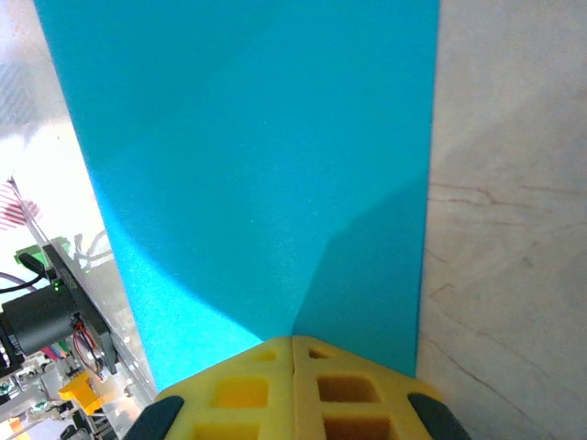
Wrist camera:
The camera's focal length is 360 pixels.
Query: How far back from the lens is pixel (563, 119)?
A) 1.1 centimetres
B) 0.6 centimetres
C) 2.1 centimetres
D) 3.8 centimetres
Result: D
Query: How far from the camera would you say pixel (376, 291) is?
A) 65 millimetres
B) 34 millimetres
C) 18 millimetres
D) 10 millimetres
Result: A
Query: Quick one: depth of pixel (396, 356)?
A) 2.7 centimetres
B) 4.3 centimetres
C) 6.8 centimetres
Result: C
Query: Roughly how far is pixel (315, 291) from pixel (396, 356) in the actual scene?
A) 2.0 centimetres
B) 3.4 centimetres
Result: A
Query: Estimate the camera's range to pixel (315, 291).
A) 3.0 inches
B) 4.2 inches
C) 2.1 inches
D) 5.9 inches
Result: A
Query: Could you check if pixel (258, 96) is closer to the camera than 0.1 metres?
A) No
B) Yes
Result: B
